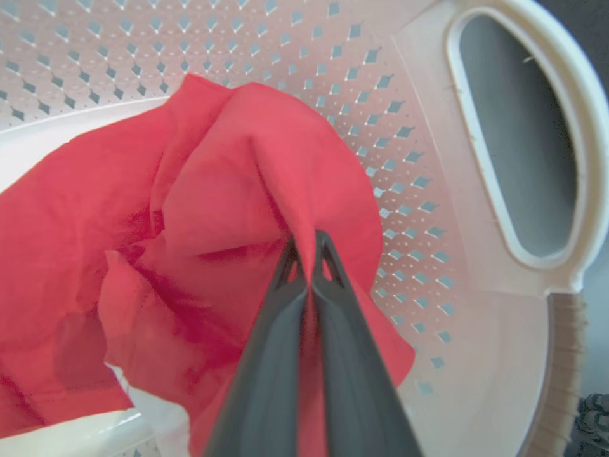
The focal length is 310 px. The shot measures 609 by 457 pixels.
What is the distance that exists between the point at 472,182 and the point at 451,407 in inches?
3.44

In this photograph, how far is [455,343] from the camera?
12.8cm

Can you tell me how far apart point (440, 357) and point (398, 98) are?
0.365 ft

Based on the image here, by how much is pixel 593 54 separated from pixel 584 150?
0.245 meters

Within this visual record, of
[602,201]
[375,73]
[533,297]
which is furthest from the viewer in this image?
[375,73]

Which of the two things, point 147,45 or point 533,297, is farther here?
point 147,45

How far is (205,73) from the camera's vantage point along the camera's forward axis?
0.170m

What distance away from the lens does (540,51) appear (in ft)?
0.256

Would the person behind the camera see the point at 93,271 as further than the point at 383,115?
Yes

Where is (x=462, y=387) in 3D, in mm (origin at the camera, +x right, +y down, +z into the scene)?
(62, 63, 120)

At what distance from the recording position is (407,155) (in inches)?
5.26

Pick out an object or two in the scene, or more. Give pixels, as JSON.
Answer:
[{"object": "red garment", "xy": [268, 183]}]

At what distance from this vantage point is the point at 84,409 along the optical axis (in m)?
0.173

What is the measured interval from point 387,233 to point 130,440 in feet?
0.608

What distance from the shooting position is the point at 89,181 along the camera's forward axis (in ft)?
0.571

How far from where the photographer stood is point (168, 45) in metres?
0.149

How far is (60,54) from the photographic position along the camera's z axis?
132 mm

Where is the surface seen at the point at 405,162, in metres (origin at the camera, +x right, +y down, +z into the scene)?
(0.045, -0.030, 0.135)
